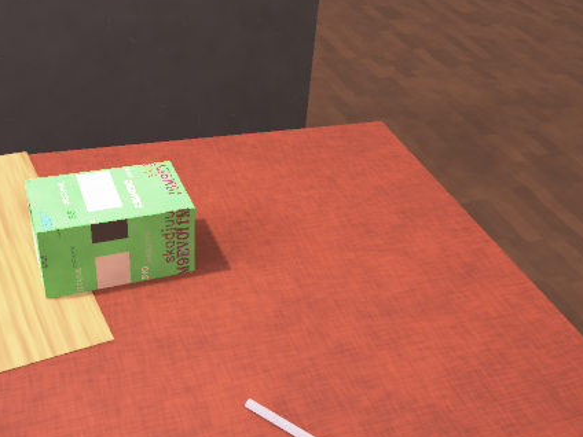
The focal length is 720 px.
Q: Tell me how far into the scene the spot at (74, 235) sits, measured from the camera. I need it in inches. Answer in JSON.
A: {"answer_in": 22.7}
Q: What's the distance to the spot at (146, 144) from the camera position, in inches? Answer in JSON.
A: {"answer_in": 32.4}
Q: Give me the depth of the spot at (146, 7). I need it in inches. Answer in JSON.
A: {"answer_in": 39.7}
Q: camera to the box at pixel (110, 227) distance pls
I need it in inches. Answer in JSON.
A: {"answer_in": 23.0}
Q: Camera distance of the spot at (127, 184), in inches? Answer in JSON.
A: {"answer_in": 24.6}
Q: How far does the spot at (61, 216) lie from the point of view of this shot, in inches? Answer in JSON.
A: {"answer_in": 22.8}
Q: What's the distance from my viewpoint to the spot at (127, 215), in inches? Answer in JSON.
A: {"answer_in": 23.2}
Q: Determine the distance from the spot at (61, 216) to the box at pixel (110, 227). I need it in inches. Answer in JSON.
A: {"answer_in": 1.5}
